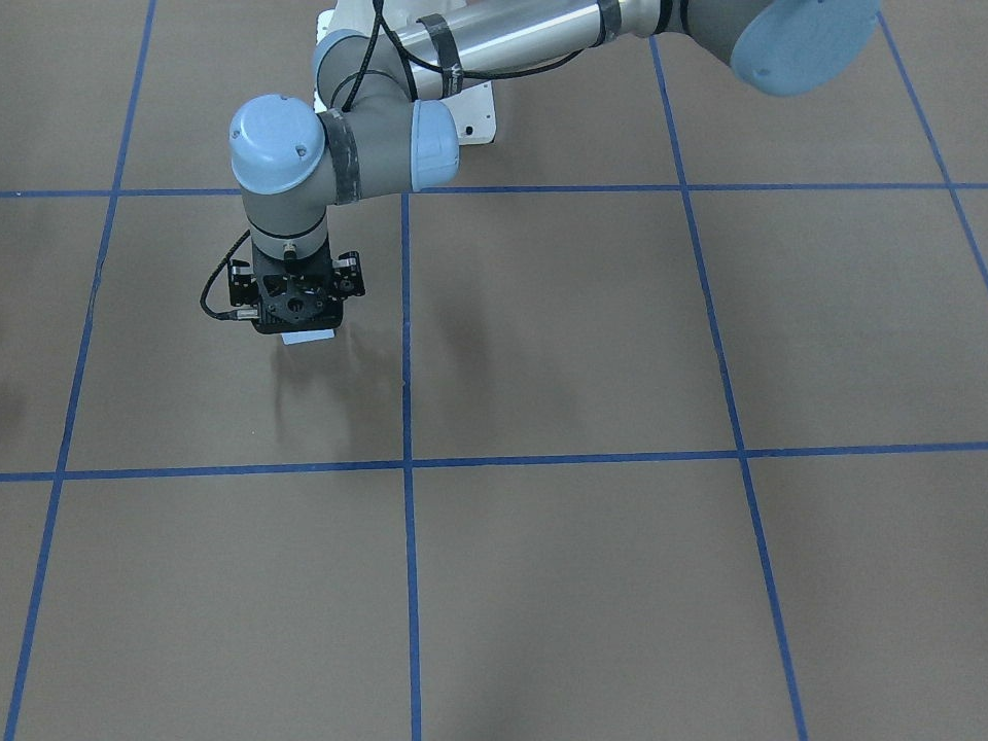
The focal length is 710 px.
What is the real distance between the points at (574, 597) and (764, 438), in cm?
31.3
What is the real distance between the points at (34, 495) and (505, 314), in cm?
59.5
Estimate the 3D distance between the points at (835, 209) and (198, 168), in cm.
90.8
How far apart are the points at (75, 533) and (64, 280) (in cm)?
33.7
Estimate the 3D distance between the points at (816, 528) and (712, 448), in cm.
14.4
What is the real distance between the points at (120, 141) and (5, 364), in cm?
35.8
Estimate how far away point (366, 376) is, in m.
0.880
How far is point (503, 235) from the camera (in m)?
0.974
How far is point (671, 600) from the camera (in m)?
0.783
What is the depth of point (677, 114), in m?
1.077
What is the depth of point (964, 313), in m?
0.958
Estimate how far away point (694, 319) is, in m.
0.934
